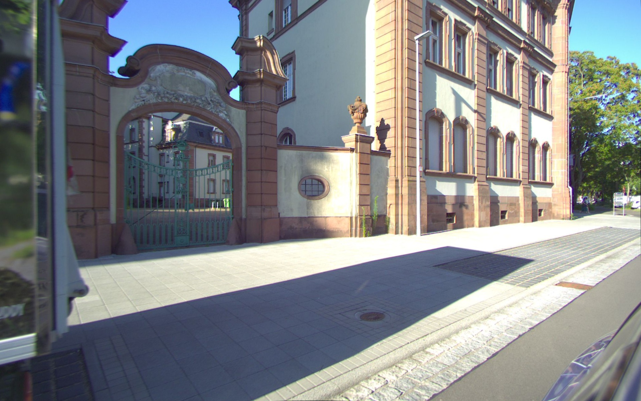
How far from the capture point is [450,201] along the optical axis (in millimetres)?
14394

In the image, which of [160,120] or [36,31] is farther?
[160,120]

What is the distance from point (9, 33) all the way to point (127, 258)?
688 centimetres

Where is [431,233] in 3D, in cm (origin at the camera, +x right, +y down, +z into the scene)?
(426, 132, 1227)

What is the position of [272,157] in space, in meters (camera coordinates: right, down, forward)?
(-1.38, -1.20, 10.42)

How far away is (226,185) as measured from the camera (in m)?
10.2

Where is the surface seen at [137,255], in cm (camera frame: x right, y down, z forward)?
(-425, 133, 789)

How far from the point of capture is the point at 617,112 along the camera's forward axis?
50362 millimetres

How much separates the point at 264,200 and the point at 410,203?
554 cm

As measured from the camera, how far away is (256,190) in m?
10.2

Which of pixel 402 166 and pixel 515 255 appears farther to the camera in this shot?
pixel 402 166

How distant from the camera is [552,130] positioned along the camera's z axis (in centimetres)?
2199

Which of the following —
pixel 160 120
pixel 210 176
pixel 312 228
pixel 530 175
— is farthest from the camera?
pixel 160 120

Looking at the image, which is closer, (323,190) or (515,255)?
(515,255)

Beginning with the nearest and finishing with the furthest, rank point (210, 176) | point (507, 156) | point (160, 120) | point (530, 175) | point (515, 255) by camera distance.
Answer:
point (515, 255) < point (210, 176) < point (507, 156) < point (530, 175) < point (160, 120)

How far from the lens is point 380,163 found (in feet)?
40.6

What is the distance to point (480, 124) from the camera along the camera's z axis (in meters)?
15.9

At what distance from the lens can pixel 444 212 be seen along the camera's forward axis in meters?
14.1

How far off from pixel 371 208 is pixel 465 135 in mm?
6558

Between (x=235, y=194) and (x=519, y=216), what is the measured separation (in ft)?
53.7

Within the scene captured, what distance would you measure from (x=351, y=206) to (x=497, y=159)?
35.3 ft

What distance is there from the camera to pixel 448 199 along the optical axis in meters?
14.3

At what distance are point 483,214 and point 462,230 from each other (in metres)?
3.17
